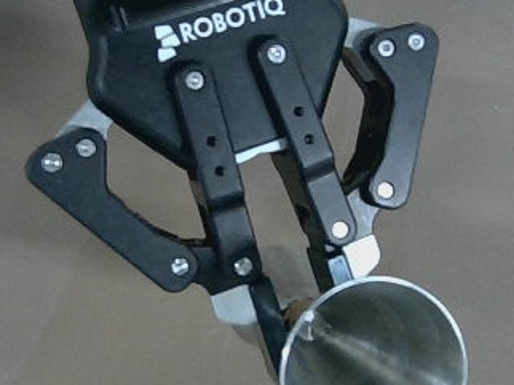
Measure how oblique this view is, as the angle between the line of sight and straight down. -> 19°
